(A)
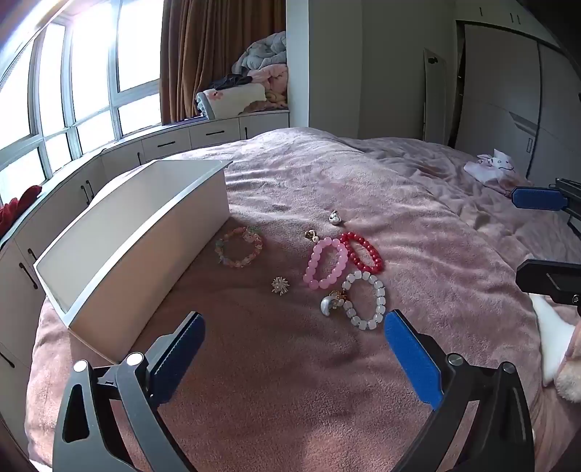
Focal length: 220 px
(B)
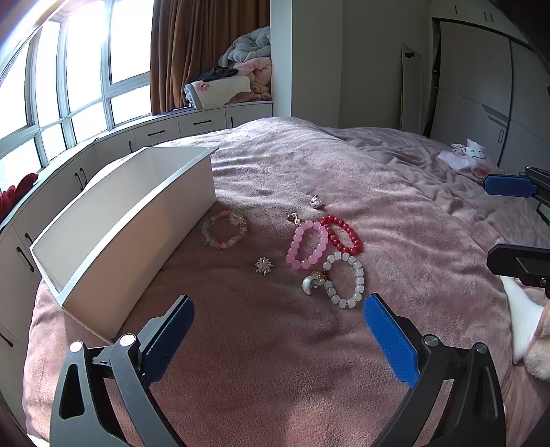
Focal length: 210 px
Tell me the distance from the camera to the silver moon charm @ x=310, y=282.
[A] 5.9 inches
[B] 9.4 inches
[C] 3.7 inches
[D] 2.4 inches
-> B
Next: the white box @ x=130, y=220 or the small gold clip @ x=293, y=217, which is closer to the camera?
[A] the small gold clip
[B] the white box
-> B
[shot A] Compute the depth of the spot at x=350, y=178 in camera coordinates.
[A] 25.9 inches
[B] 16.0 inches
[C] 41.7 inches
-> B
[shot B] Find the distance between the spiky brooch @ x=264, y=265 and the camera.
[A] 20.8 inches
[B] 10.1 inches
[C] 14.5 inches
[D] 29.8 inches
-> B
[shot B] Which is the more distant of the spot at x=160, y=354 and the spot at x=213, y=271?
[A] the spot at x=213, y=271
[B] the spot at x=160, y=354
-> A
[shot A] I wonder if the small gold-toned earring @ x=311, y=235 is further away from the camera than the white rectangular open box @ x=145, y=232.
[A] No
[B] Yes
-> B
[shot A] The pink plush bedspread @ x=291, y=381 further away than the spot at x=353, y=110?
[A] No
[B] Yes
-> A
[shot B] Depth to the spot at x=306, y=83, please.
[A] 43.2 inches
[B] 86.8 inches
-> A
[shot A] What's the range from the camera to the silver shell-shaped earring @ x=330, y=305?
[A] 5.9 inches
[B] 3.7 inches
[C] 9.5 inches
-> C
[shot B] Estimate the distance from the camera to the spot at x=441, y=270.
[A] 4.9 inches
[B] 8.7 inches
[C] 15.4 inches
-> B
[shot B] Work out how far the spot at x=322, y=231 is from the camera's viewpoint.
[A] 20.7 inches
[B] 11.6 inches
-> B
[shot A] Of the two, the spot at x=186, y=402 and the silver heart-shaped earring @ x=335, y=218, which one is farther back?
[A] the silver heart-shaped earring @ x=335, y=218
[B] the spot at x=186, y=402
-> A
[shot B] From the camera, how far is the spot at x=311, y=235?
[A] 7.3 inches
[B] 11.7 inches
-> B
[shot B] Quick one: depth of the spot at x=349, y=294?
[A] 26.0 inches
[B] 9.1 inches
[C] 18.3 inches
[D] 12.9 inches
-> B
